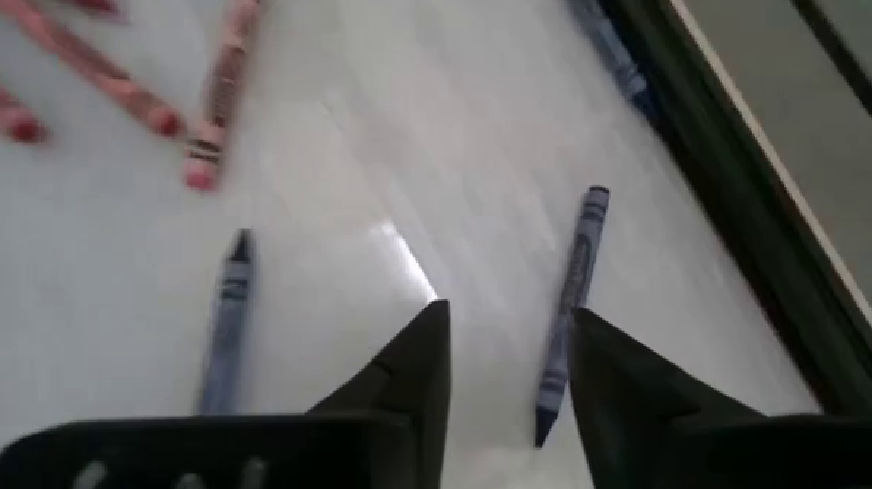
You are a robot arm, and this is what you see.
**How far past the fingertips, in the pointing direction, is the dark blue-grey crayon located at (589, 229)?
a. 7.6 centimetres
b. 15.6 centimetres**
a

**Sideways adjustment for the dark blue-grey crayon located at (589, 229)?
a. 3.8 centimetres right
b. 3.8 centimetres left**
a

